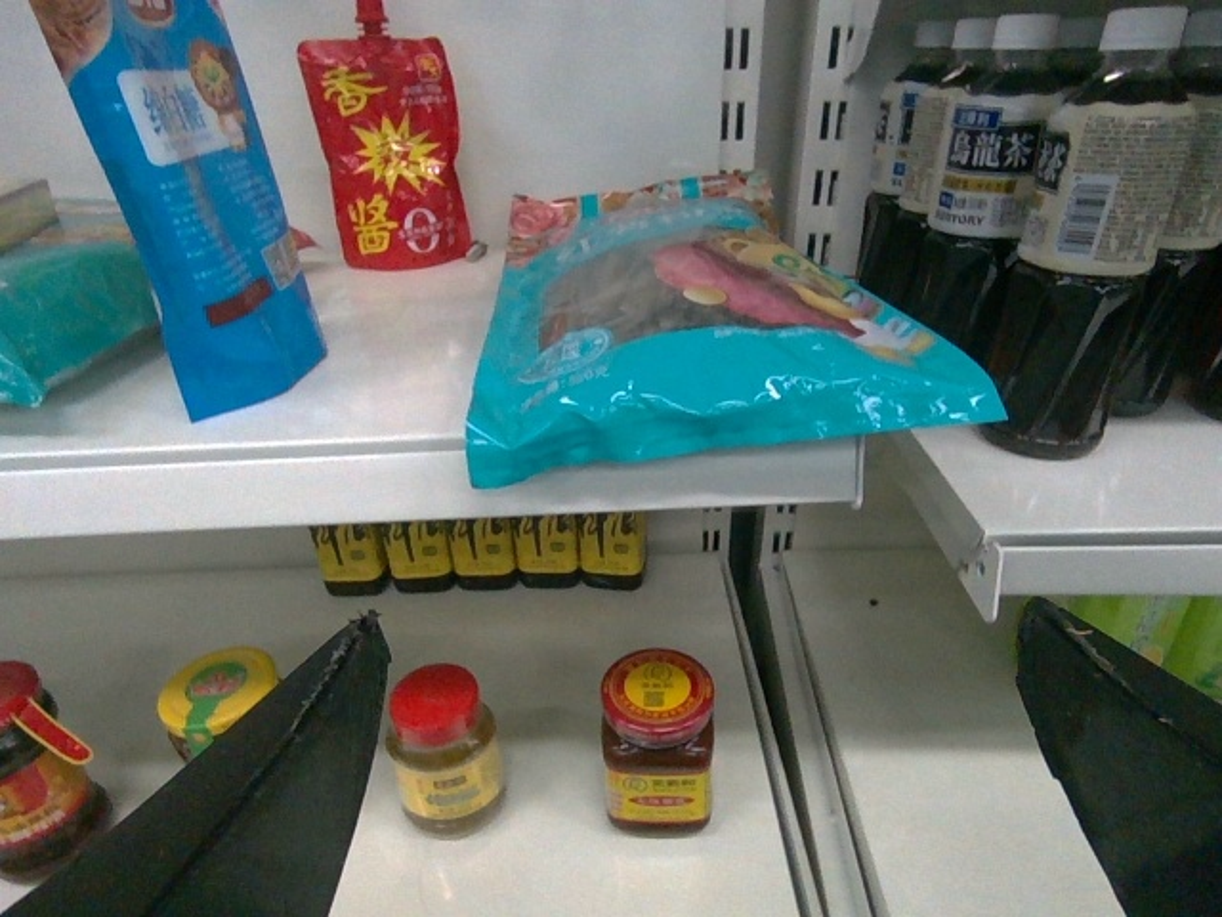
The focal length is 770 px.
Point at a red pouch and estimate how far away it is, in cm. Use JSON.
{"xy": [379, 90], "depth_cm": 51.4}
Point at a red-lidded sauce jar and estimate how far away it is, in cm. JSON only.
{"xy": [655, 692], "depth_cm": 47.1}
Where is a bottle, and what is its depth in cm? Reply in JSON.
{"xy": [1114, 148], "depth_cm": 33.9}
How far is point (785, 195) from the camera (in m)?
0.639
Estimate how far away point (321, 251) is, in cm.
58.5
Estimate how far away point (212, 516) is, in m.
0.324
